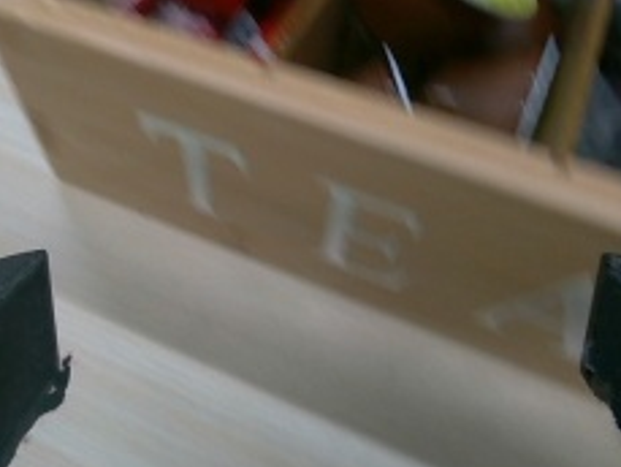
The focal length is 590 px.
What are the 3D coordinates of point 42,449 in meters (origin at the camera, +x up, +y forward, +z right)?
(-0.061, 0.161, -0.076)

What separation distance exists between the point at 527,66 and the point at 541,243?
2.46 inches

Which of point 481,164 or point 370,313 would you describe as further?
point 370,313

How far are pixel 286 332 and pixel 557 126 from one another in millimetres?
96

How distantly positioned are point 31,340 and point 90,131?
112 mm

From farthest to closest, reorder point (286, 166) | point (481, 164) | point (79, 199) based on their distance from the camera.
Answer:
point (79, 199) > point (286, 166) > point (481, 164)

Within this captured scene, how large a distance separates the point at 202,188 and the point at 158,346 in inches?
1.99

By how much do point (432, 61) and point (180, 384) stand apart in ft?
0.40

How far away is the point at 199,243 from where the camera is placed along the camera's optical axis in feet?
0.66

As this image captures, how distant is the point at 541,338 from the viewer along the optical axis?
16.7cm

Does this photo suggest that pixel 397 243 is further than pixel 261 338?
No

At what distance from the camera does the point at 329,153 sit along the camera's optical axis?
14.1 centimetres

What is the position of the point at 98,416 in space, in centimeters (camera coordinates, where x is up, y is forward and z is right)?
(-5.3, 16.7, -6.2)

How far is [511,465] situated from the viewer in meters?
0.17

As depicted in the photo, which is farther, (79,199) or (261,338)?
(79,199)

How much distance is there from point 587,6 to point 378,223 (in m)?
0.10

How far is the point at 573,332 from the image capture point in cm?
15.9

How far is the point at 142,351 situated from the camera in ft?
0.59

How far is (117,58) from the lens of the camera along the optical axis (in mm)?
143

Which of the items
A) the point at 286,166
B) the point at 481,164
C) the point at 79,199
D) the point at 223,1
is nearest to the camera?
the point at 481,164

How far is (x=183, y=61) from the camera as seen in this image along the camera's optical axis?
0.14 m

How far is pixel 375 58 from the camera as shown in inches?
7.07

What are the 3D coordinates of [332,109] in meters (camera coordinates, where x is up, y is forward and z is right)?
(0.028, 0.134, 0.005)
